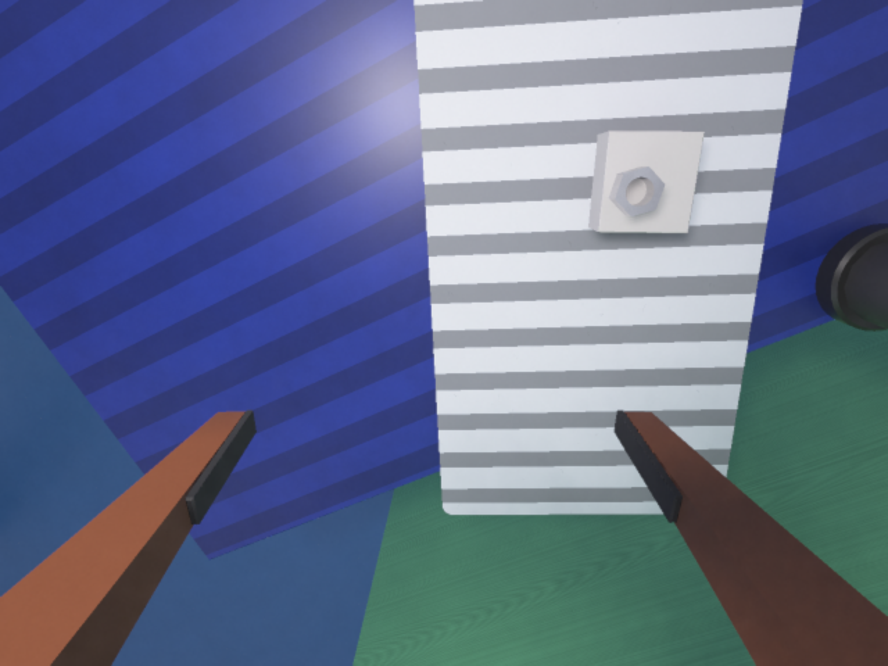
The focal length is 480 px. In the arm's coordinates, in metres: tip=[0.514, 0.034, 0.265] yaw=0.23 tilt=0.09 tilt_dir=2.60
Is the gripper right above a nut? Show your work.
Nut: pixel (650, 197)
Going straight down, the gripper lands at: (460, 238)
Offset right in the image ≈ 0.144 m
Offset up in the image ≈ 0.038 m
Image right, in the arm's axes = (cos(yaw), sin(yaw)) = (cos(0.23), sin(0.23)) = (0.974, 0.228)
Image up, in the arm's axes = (-sin(yaw), cos(yaw)) = (-0.228, 0.974)
Move = offset right × image right + offset up × image up = 0.144 × (0.974, 0.228) + 0.038 × (-0.228, 0.974) = (0.132, 0.070) m
Target = tip + move = (0.514, 0.034) + (0.132, 0.070) = (0.646, 0.104) m
Distance to move = √(0.132² + 0.070²) = 0.149 m
Lined up (within 0.02 m)? 0.149 ≥ 0.02, so no
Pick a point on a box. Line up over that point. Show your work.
Box: pixel (663, 161)
Going straight down, the gripper lands at: (460, 238)
Offset right in the image ≈ 0.155 m
Offset up in the image ≈ 0.063 m
Image right, in the arm's axes = (cos(yaw), sin(yaw)) = (cos(0.23), sin(0.23)) = (0.974, 0.228)
Image up, in the arm's axes = (-sin(yaw), cos(yaw)) = (-0.228, 0.974)
Move = offset right × image right + offset up × image up = 0.155 × (0.974, 0.228) + 0.063 × (-0.228, 0.974) = (0.137, 0.097) m
Target = tip + move = (0.514, 0.034) + (0.137, 0.097) = (0.651, 0.131) m
Distance to move = √(0.137² + 0.097²) = 0.168 m
Lined up to begin with (within 0.02 m)? 0.168 ≥ 0.02, so no
